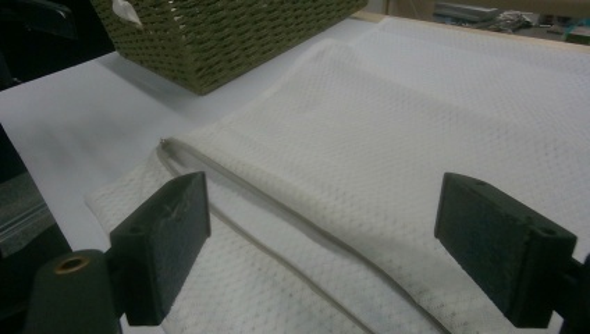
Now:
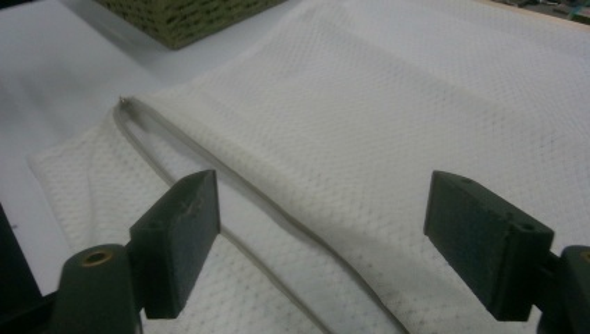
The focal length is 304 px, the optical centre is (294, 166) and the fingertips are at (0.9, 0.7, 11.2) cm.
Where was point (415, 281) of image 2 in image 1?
[443, 278]
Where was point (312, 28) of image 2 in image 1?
[323, 67]
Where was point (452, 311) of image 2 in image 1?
[480, 301]
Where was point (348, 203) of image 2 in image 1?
[373, 215]
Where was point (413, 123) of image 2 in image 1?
[425, 142]
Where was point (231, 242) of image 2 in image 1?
[271, 257]
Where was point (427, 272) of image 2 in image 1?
[453, 269]
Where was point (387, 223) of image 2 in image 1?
[411, 230]
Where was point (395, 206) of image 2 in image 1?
[417, 216]
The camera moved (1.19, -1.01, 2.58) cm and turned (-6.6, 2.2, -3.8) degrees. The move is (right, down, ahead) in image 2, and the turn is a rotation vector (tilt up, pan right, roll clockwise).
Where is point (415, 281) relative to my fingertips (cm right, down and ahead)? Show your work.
Match in image 1: (443, 278)
Lens distortion: small
Without the rotation = (443, 278) rotated by (6.6, -2.2, 3.8) degrees = (418, 247)
Disparity in y = 247 - 281 = -34 px
Pixels from centre = 247 - 166 = 81 px
Depth = (focal length * move down - pixels from centre * move ahead) / disparity = (304 * (-1.01) - 81 * 2.58) / (-34) = (-307.04 - 208.98) / (-34) = -516.02 / (-34) = 15.2 cm
Right of the camera = (x - centre x) * depth / focal length = (415 - 294) * 15.2 / 304 = 6.0 cm
Down from the camera = (y - centre y) * depth / focal length = (281 - 166) * 15.2 / 304 = 5.8 cm
Offset = (right, down, depth) - fingertips = (6.0, 5.8, 15.2) - (0.9, 0.7, 11.2) = (5.1, 5.1, 4.0) cm
If I closed now, would that point be between the fingertips? no
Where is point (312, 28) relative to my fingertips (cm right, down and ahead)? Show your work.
Match in image 1: (323, 67)
Lens distortion: small
Without the rotation = (323, 67) rotated by (6.6, -2.2, 3.8) degrees = (320, 29)
Disparity in x = 320 - 312 = 8 px, too small to triangulate
Depth ~ 32.7 cm
Right of the camera ~ 1.9 cm
Down from the camera ~ -15.0 cm
Offset = (right, down, depth) - fingertips = (1.9, -15.0, 32.7) - (0.9, 0.7, 11.2) = (1.0, -15.7, 21.5) cm
If I closed now, would that point be between the fingertips? no
